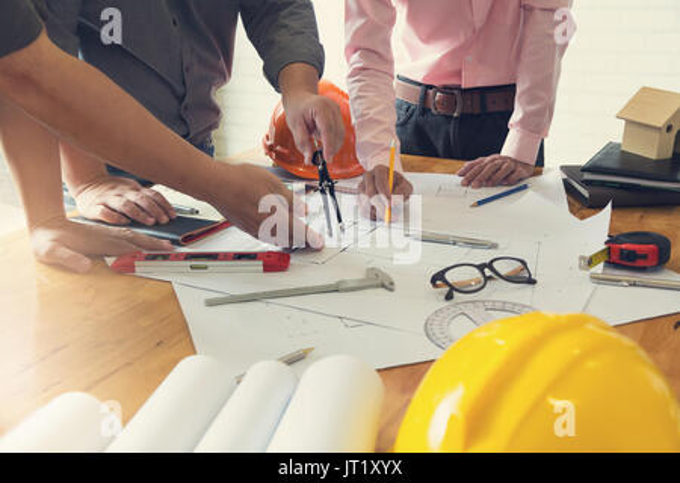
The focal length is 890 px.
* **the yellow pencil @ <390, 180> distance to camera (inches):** 62.5
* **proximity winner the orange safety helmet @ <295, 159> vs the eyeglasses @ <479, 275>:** eyeglasses
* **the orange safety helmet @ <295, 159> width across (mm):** 199
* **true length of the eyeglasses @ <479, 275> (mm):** 144
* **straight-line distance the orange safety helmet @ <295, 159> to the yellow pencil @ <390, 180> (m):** 0.309
